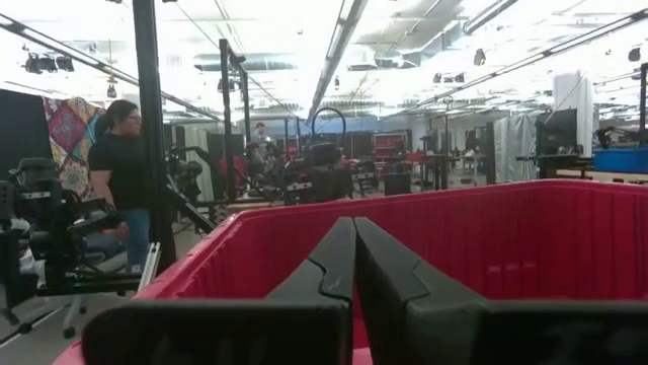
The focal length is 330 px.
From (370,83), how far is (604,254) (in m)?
5.012

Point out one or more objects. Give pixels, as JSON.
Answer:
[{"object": "table", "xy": [605, 176]}]

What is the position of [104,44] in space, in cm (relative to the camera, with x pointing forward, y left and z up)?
(386.3, 259.0, 161.6)

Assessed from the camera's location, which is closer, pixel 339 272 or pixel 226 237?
pixel 339 272

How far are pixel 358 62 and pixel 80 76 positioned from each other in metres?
3.680

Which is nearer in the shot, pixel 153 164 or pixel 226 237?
pixel 226 237

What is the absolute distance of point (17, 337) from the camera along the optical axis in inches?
87.69

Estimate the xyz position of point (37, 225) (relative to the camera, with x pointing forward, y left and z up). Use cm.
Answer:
(75.8, 66.4, -10.6)

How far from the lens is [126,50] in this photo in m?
3.970

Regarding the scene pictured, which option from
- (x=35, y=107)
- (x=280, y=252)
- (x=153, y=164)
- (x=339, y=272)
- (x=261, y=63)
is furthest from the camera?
(x=261, y=63)

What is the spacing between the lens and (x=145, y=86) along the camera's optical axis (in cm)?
73.6

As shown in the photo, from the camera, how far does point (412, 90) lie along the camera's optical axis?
17.137ft

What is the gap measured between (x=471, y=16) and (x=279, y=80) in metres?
2.757

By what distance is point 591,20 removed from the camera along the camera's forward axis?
3979 mm

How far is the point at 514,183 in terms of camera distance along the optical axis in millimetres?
561

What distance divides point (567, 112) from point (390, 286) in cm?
457.6

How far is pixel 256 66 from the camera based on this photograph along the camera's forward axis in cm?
487.3

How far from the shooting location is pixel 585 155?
3530mm
